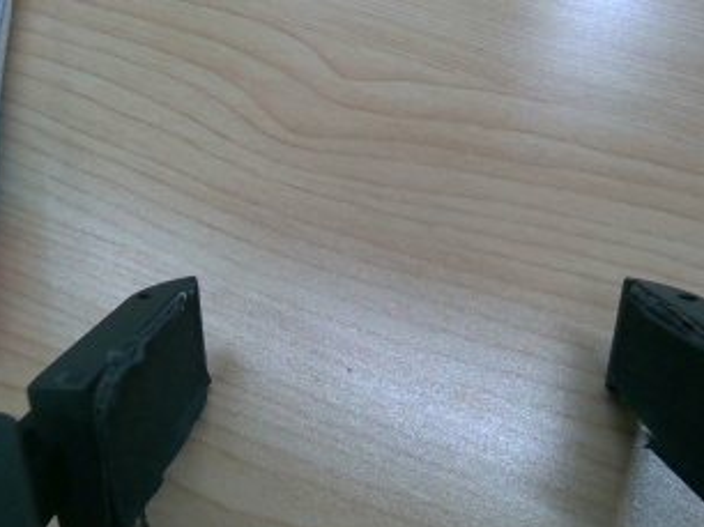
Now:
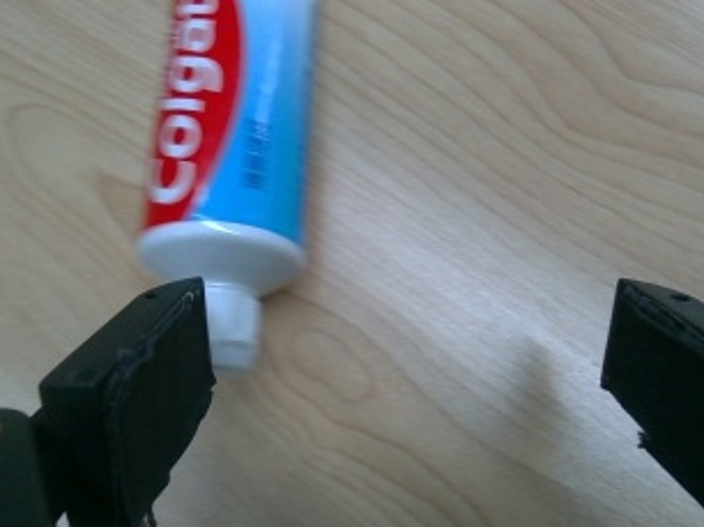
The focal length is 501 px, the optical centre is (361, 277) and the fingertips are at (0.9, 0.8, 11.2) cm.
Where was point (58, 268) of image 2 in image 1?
out of view
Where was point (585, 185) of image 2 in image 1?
[314, 183]
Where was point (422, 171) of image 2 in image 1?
[132, 204]
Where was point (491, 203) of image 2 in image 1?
[213, 221]
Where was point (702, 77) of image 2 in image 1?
[417, 67]
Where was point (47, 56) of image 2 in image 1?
out of view
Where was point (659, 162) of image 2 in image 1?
[387, 147]
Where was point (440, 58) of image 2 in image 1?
[150, 93]
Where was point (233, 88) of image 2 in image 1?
out of view
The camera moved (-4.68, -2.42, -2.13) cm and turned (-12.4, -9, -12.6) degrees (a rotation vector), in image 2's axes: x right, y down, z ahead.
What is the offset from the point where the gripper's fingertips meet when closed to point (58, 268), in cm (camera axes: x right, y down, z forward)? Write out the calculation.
Match in image 1: out of view, so can't triangulate
Estimated depth ≈ 14.1 cm
Right of the camera = (x - centre x) * depth / focal length = (58 - 361) * 14.1 / 501 = -8.5 cm
Down from the camera = (y - centre y) * depth / focal length = (268 - 277) * 14.1 / 501 = -0.3 cm
Offset = (right, down, depth) - fingertips = (-8.5, -0.3, 14.1) - (0.9, 0.8, 11.2) = (-9.4, -1.1, 2.9) cm
Between the fingers? no
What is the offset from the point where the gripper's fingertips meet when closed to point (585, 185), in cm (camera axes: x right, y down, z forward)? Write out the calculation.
Match in image 1: (314, 183)
Lens distortion: small
Without the rotation = (314, 183) rotated by (12.4, 9, 12.6) degrees = (428, 65)
Parallax in x = 428 - 585 = -157 px
Pixels from centre = 428 - 361 = 67 px
Depth = (focal length * move right - pixels from centre * move ahead) / parallax = (501 * (-4.68) - 67 * (-2.13)) / (-157) = (-2344.68 - (-142.71)) / (-157) = -2201.97 / (-157) = 14.0 cm
Right of the camera = (x - centre x) * depth / focal length = (585 - 361) * 14.0 / 501 = 6.3 cm
Down from the camera = (y - centre y) * depth / focal length = (185 - 277) * 14.0 / 501 = -2.6 cm
Offset = (right, down, depth) - fingertips = (6.3, -2.6, 14.0) - (0.9, 0.8, 11.2) = (5.4, -3.4, 2.8) cm
Between the fingers? no
